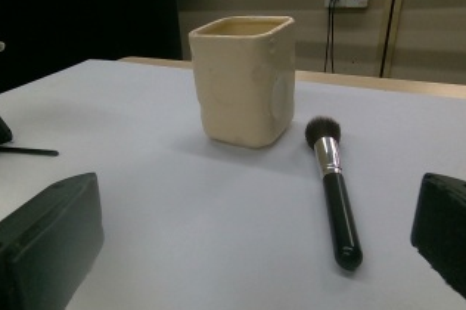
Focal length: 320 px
Let's figure out how wide the cup is. Measure in centimetres. Round it. Say it as you would aloud.
ten centimetres
What is the length of the cup at its widest or tallest, whichever is longer? Measure in centimetres. Round it. Say it as you would aloud.
thirteen centimetres
Which is farther away in this picture, the handle at (347, 250) or the cup?
the cup
